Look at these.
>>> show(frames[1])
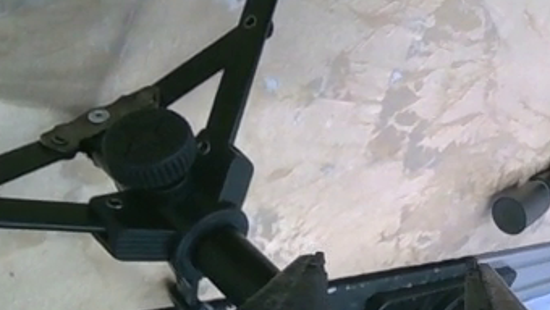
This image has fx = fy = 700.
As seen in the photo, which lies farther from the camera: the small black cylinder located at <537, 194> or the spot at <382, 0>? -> the small black cylinder located at <537, 194>
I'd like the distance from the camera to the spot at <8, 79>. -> 21.5 cm
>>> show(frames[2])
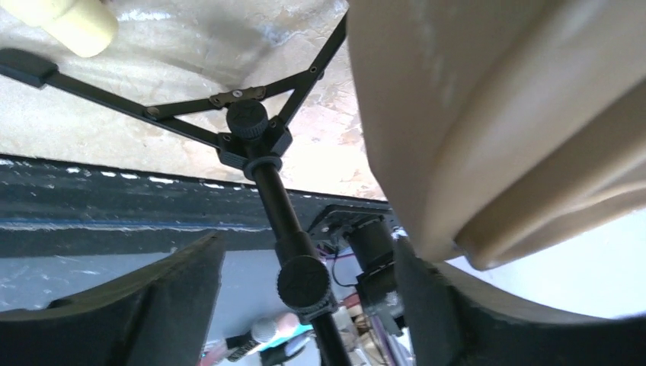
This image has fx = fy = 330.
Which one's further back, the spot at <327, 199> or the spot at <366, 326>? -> the spot at <366, 326>
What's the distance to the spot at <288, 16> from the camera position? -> 19.5 cm
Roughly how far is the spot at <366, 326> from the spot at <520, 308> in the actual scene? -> 83.7 cm
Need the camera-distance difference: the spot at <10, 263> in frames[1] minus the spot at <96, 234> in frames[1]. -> 6.5 cm
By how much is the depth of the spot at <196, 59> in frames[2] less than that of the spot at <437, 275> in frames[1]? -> 28.1 cm
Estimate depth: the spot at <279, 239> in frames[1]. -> 33.8 cm
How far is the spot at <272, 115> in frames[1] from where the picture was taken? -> 29.0 cm
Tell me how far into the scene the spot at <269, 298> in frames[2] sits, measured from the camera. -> 62.4 cm
